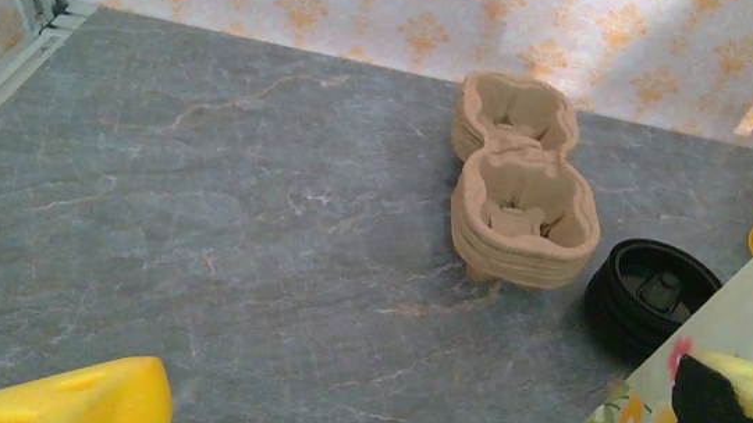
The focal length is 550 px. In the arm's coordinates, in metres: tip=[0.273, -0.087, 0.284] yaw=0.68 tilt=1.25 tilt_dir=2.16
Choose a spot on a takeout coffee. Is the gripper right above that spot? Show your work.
Takeout coffee: pixel (650, 294)
Spot straight below the gripper: below the image
Error right in the image ≈ 0.234 m
Error up in the image ≈ 0.192 m
Image right, in the arm's axes = (cos(yaw), sin(yaw)) = (cos(0.68), sin(0.68)) = (0.778, 0.629)
Image up, in the arm's axes = (-sin(yaw), cos(yaw)) = (-0.629, 0.778)
Move = error right * image right + error up * image up = 0.234 * (0.778, 0.629) + 0.192 * (-0.629, 0.778) = (0.061, 0.297) m
New position = tip + move = (0.273, -0.087) + (0.061, 0.297) = (0.334, 0.210) m
Distance to move = sqrt(0.061^2 + 0.297^2) = 0.303 m
Lined up (within 0.02 m)? 0.303 >= 0.02, so no
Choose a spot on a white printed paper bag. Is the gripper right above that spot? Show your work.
White printed paper bag: pixel (752, 312)
Spot straight below the gripper: below the image
Error right in the image ≈ 0.151 m
Error up in the image ≈ 0.074 m
Image right, in the arm's axes = (cos(yaw), sin(yaw)) = (cos(0.68), sin(0.68)) = (0.778, 0.629)
Image up, in the arm's axes = (-sin(yaw), cos(yaw)) = (-0.629, 0.778)
Move = error right * image right + error up * image up = 0.151 * (0.778, 0.629) + 0.074 * (-0.629, 0.778) = (0.071, 0.153) m
New position = tip + move = (0.273, -0.087) + (0.071, 0.153) = (0.344, 0.066) m
Distance to move = sqrt(0.071^2 + 0.153^2) = 0.169 m
Lined up (within 0.02 m)? 0.169 >= 0.02, so no
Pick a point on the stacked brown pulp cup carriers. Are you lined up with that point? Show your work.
Stacked brown pulp cup carriers: pixel (522, 180)
Spot straight below the gripper: below the image
Error right in the image ≈ 0.136 m
Error up in the image ≈ 0.277 m
Image right, in the arm's axes = (cos(yaw), sin(yaw)) = (cos(0.68), sin(0.68)) = (0.778, 0.629)
Image up, in the arm's axes = (-sin(yaw), cos(yaw)) = (-0.629, 0.778)
Move = error right * image right + error up * image up = 0.136 * (0.778, 0.629) + 0.277 * (-0.629, 0.778) = (-0.068, 0.301) m
New position = tip + move = (0.273, -0.087) + (-0.068, 0.301) = (0.205, 0.214) m
Distance to move = sqrt((-0.068)^2 + 0.301^2) = 0.309 m
Lined up (within 0.02 m)? 0.309 >= 0.02, so no
